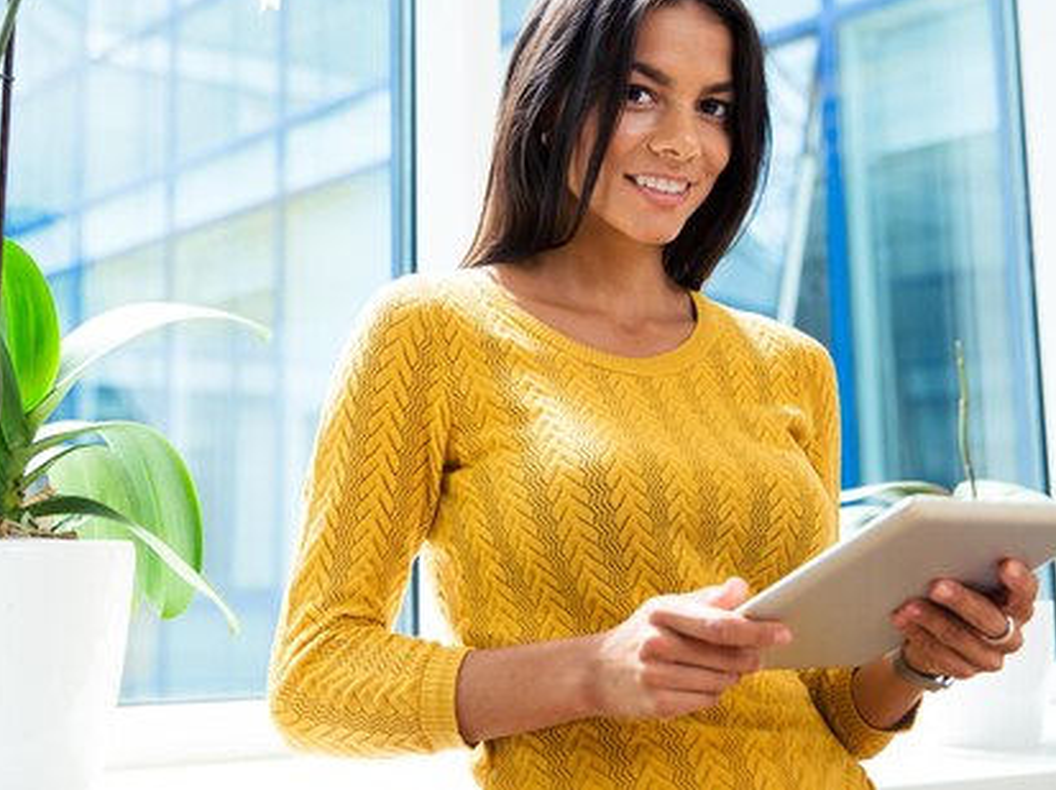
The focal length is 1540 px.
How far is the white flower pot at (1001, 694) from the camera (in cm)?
201.6
